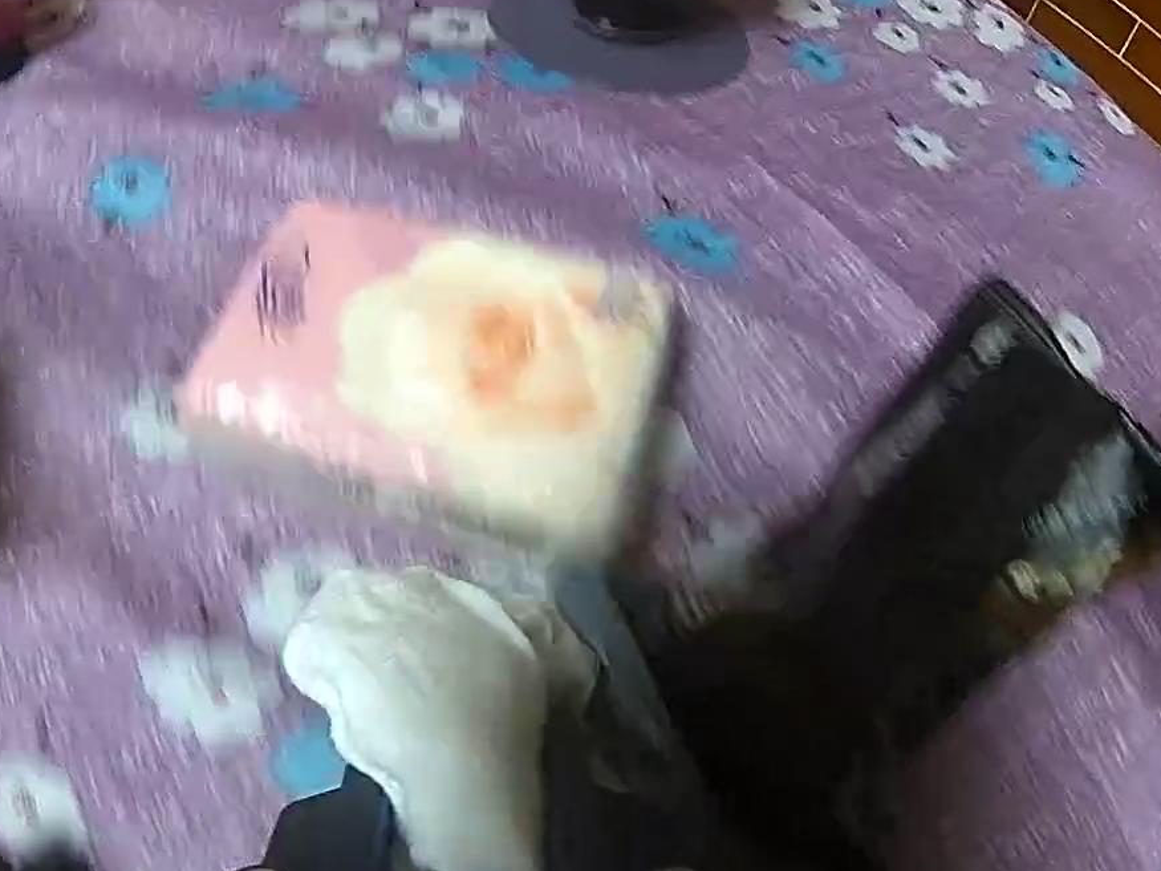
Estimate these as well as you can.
The lemon-print tissue pack located at (480, 383) length, in millimetres? 76
The lemon-print tissue pack located at (480, 383) is how far from the camera, in millimetres? 129
